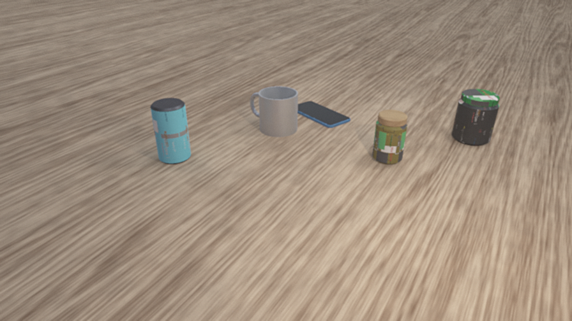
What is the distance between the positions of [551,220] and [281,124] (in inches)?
21.69

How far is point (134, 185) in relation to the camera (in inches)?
31.53

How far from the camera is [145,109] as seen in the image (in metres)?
1.13

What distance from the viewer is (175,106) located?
819 millimetres

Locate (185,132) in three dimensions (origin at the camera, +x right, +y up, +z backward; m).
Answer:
(-0.201, 0.056, -0.854)

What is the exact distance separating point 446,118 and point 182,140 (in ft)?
2.14

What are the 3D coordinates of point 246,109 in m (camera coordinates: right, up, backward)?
(-0.104, 0.136, -1.129)

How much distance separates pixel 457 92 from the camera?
1.25m

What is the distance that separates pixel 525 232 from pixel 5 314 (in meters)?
0.75

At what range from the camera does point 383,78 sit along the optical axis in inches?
53.32

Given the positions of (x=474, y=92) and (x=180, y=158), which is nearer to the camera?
(x=180, y=158)

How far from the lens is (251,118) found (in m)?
1.08

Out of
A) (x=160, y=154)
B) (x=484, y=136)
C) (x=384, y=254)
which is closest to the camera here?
(x=384, y=254)

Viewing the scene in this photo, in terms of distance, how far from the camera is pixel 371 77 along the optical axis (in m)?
1.36

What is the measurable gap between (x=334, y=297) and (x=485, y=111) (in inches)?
22.25

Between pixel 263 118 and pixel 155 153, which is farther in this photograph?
pixel 263 118

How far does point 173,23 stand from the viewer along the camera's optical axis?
2084mm

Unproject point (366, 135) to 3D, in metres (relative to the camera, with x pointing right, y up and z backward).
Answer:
(0.185, 0.057, -0.988)

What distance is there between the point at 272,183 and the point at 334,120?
31.1 centimetres

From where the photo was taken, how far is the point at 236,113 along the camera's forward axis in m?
1.11

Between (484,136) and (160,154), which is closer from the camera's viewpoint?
(160,154)

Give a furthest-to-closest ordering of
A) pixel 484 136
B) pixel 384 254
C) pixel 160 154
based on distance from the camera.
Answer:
pixel 484 136, pixel 160 154, pixel 384 254

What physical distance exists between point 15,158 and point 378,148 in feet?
2.46
